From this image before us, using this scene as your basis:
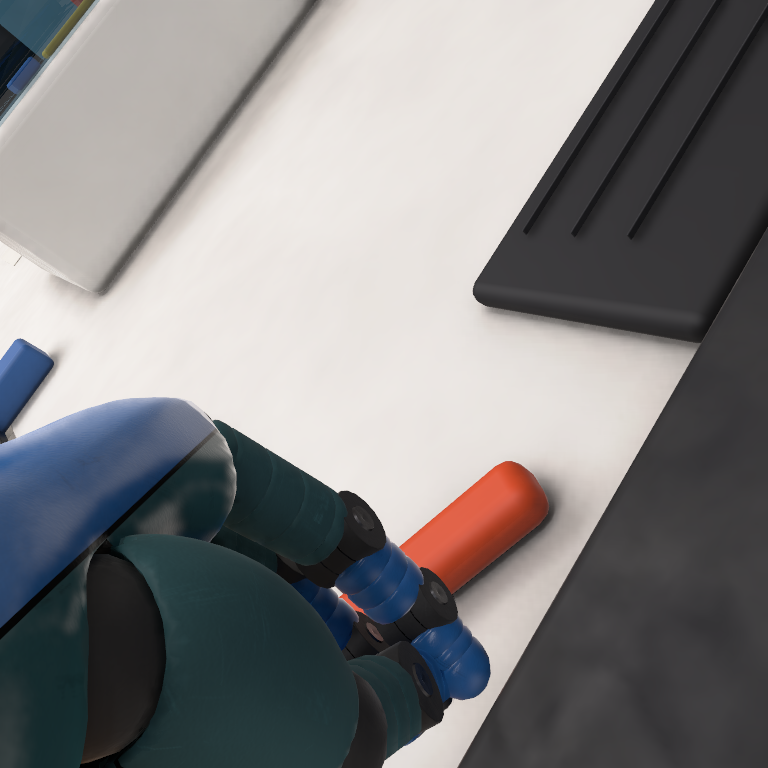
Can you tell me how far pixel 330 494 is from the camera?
157mm

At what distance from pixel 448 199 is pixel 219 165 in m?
0.56

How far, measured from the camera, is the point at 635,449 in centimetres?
30.0

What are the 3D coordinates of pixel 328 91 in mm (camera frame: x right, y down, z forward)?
(-63, -333, 835)

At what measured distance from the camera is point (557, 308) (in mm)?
356

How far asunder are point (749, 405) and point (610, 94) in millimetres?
249

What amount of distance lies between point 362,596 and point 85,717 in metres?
0.09

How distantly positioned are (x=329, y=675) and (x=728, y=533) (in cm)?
15.3

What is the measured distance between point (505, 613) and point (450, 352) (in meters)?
0.16

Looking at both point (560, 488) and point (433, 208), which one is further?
point (433, 208)

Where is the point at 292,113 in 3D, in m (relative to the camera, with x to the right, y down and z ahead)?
(-0.110, -0.327, 0.884)

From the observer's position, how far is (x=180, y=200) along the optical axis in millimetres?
1024

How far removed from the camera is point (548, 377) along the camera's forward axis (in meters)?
0.36

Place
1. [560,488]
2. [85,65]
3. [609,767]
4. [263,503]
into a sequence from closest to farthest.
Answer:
[263,503]
[609,767]
[560,488]
[85,65]

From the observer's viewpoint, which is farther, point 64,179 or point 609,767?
point 64,179

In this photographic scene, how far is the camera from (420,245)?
0.51 meters

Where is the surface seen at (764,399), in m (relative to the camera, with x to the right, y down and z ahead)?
(0.116, 0.005, 0.224)

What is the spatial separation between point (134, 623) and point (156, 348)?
2.349 ft

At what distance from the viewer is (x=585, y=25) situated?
51.7 cm

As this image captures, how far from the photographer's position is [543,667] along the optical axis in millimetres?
226

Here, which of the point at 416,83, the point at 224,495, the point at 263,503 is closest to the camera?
the point at 224,495

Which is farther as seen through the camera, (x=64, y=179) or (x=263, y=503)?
(x=64, y=179)

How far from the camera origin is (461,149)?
0.54 m
